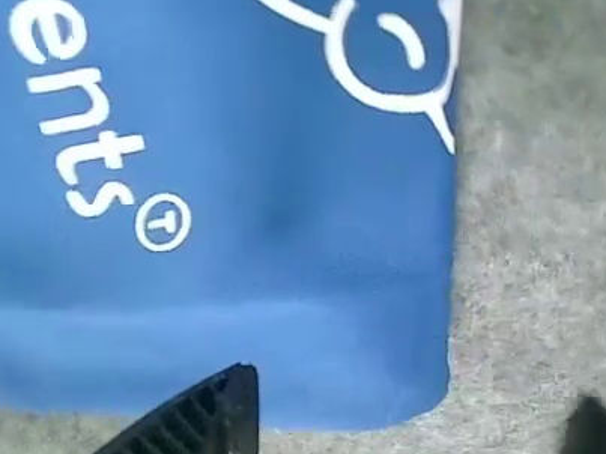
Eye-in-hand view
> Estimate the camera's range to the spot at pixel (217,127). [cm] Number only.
16
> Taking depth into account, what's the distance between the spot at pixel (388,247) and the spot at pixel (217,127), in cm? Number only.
5
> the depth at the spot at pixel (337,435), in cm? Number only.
20
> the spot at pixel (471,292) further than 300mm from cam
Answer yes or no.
No
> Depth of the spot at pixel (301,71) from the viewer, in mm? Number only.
159
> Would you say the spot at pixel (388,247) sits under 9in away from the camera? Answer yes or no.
Yes
